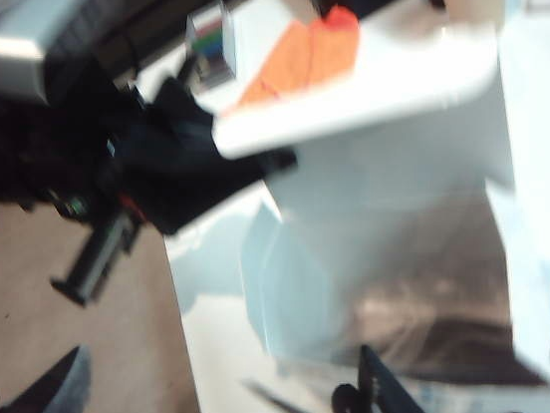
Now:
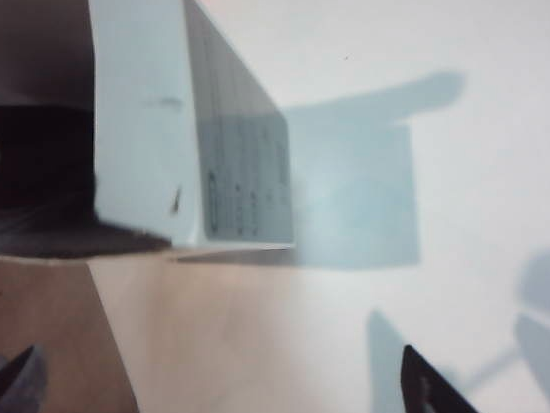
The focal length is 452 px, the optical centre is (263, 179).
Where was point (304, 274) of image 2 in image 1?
hidden
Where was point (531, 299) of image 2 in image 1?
out of view
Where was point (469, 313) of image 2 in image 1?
out of view
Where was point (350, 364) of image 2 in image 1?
out of view
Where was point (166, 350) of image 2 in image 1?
out of view
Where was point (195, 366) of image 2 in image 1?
out of view
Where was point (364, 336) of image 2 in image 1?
out of view
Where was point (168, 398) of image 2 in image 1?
out of view
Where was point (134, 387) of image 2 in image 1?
out of view
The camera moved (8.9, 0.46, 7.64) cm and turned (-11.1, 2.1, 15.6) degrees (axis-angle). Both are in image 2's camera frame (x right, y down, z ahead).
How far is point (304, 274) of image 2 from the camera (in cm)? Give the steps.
In image 1: hidden, so can't triangulate
Depth ≈ 28.5 cm
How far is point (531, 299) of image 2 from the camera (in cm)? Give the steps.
In image 1: out of view, so can't triangulate
Depth ≈ 21.5 cm
